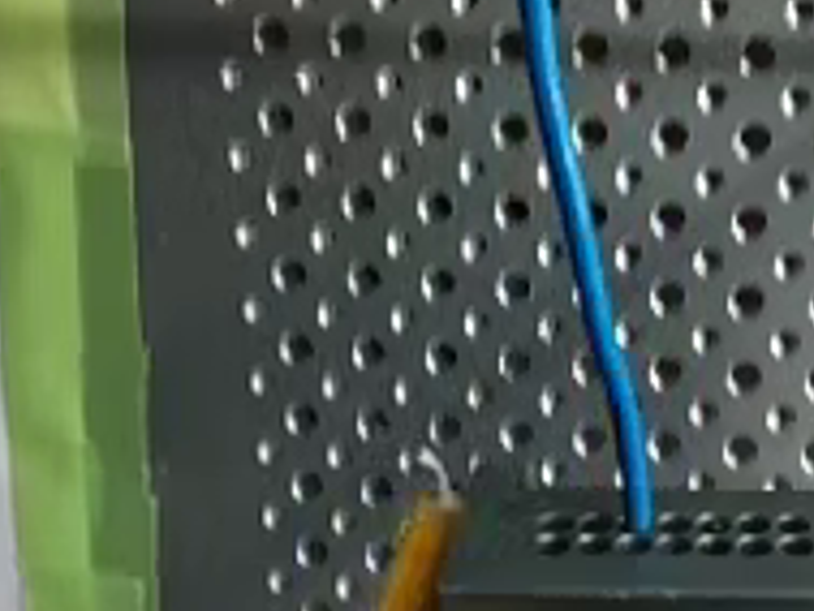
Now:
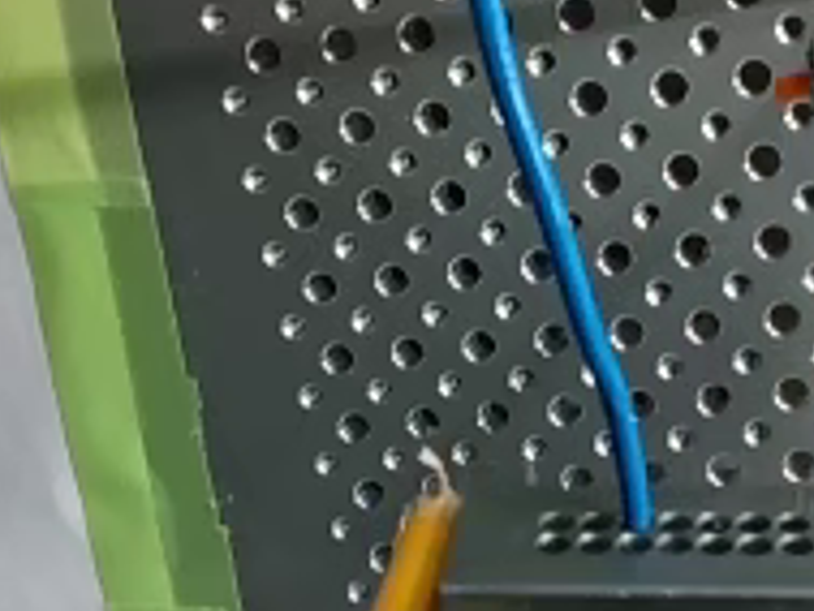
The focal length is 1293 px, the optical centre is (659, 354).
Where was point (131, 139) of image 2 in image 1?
[120, 96]
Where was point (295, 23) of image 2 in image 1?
[306, 8]
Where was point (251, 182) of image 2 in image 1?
[237, 160]
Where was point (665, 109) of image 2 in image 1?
[662, 157]
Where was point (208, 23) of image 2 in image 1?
out of view
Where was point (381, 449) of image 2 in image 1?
[326, 444]
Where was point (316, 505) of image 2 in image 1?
[250, 490]
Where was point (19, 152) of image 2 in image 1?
[0, 90]
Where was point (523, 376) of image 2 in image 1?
[481, 394]
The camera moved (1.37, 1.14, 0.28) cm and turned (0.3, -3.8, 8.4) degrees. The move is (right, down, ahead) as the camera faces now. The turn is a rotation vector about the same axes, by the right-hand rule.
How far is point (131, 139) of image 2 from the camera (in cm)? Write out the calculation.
In image 1: (120, 96)
Lens distortion: small
Corrected for the turn = (120, 96) rotated by (-0.3, 3.8, -8.4) degrees = (188, 183)
Shift in x = 188 - 131 = 57 px
Pixels from centre = 188 - 659 = -471 px
Depth = (focal length · move right - pixels from centre · move ahead) / shift = (1293 · 1.37 - (-471) · 0.28) / 57 = (1771.41 - (-131.88)) / 57 = 1903.29 / 57 = 33.4 cm
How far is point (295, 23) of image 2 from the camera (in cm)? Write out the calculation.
In image 1: (306, 8)
Lens distortion: small
Corrected for the turn = (306, 8) rotated by (-0.3, 3.8, -8.4) degrees = (352, 69)
Shift in x = 352 - 295 = 57 px
Pixels from centre = 352 - 659 = -307 px
Depth = (focal length · move right - pixels from centre · move ahead) / shift = (1293 · 1.37 - (-307) · 0.28) / 57 = (1771.41 - (-85.96)) / 57 = 1857.37 / 57 = 32.6 cm
